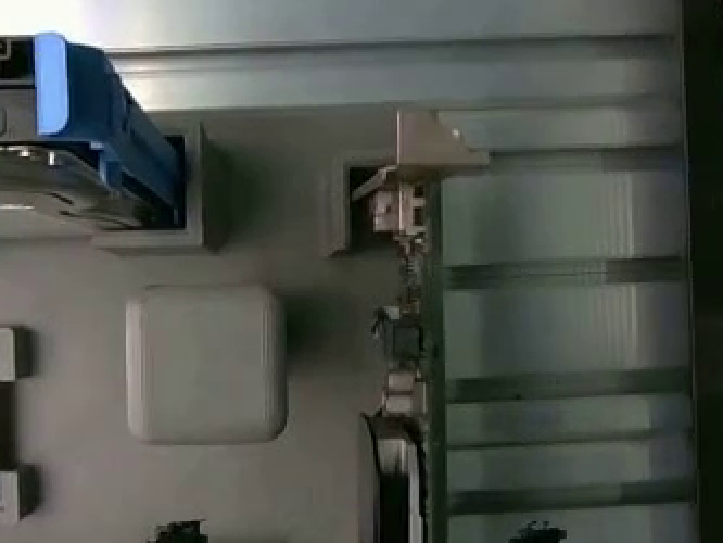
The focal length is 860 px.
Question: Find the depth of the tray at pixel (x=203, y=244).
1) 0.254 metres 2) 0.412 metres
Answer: 1

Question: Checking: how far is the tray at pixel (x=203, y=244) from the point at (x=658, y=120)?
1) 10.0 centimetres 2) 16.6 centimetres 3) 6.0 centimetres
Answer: 2

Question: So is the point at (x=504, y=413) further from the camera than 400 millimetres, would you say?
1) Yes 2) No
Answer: 2

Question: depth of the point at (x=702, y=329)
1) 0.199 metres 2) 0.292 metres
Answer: 2

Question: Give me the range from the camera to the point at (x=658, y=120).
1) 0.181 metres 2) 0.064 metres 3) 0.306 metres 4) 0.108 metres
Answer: 3

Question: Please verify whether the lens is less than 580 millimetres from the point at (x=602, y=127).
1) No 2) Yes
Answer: 2

